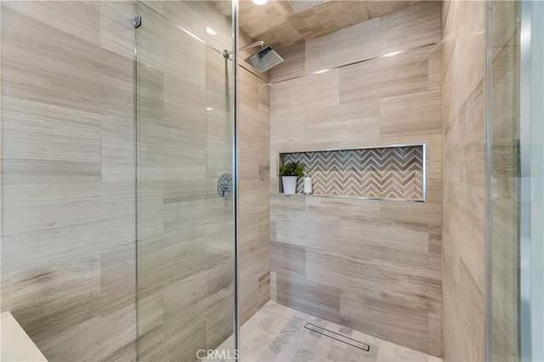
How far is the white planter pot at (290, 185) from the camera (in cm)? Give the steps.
Edges: (289, 175), (289, 194)
Physical size ~ 16.4 cm
Size in the image = 194 - 175 = 19 px
Focal length ~ 220 px
Distance from the camera = focal length * physical size / size in the image = 220 * 16.4 / 19 = 189.9 cm
